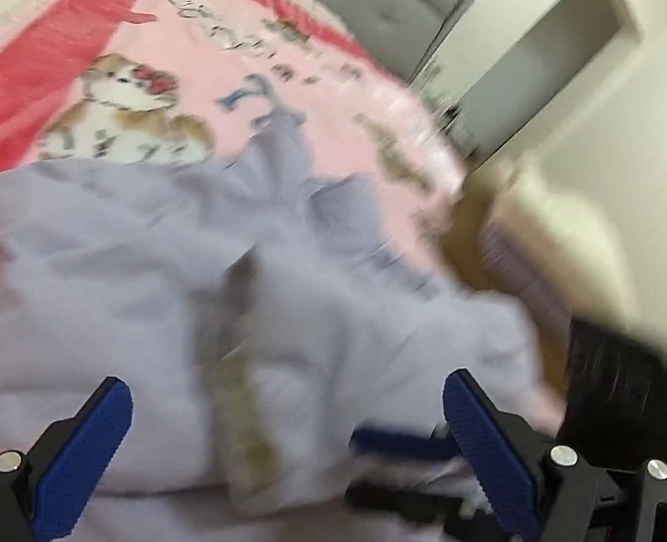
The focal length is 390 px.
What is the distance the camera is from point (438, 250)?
67.0cm

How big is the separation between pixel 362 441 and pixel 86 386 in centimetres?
14.5

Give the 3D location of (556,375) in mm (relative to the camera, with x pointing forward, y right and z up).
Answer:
(661, 449, -203)

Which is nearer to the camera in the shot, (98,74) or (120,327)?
(120,327)

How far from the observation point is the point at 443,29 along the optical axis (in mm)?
1596

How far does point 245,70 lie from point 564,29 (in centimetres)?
381.0

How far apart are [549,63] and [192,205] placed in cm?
402.8

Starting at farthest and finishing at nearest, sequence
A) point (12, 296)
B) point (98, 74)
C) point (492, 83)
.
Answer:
point (492, 83) > point (98, 74) > point (12, 296)

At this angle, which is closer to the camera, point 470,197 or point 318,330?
point 318,330

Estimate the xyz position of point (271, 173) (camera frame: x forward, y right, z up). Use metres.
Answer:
(0.364, -0.059, 0.094)

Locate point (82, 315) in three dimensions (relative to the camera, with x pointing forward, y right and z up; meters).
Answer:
(0.178, -0.135, -0.024)

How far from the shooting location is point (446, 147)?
127.1cm

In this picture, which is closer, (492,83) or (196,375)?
(196,375)

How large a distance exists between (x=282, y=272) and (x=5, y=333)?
0.16 m

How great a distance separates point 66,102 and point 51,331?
0.901 ft

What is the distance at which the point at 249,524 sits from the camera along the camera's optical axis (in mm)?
176

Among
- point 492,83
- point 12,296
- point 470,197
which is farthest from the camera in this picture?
point 492,83

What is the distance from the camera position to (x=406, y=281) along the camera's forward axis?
19.05 inches

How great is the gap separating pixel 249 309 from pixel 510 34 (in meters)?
2.40

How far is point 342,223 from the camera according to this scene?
428mm

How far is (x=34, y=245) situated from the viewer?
18.5 cm

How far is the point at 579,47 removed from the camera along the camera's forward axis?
109.58 inches

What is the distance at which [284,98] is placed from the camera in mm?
637
